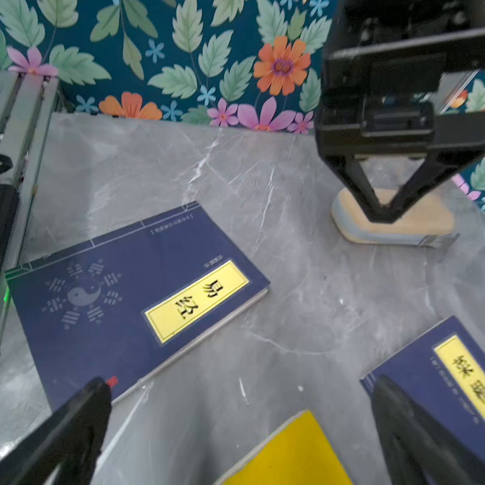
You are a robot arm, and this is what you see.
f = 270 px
| jaw tip to the yellow book at column 294, row 458 distance | 13.5 centimeters. |
| sideways move to the navy book at column 124, row 298 | Left by 9.5 centimeters. |
| the navy book at column 124, row 298 range from camera | 23.5 centimeters. |
